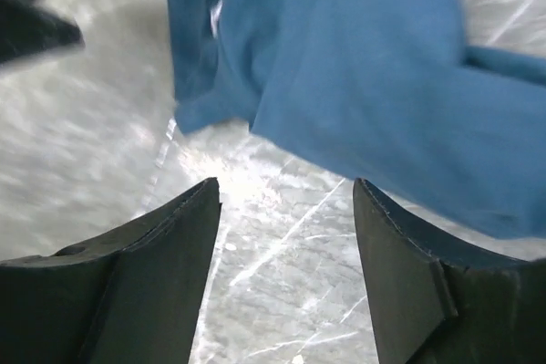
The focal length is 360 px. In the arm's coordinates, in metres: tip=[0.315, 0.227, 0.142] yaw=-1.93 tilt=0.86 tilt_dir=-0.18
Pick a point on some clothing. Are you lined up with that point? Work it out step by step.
Clothing: at (340, 53)
Spot straight below the gripper: (321, 165)
Offset right in the picture ≈ 0.018 m
Offset up in the picture ≈ 0.065 m
Picture right, in the arm's axes = (cos(yaw), sin(yaw)) = (cos(-1.93), sin(-1.93)) = (-0.352, -0.936)
Picture up, in the arm's axes = (-sin(yaw), cos(yaw)) = (0.936, -0.352)
Move = offset right × picture right + offset up × picture up = 0.018 × (-0.352, -0.936) + 0.065 × (0.936, -0.352) = (0.055, -0.040) m
New position = tip + move = (0.315, 0.227) + (0.055, -0.040) = (0.370, 0.187) m
Distance to move = √(0.055² + (-0.040)²) = 0.068 m
Lined up (within 0.02 m)? 0.068 ≥ 0.02, so no
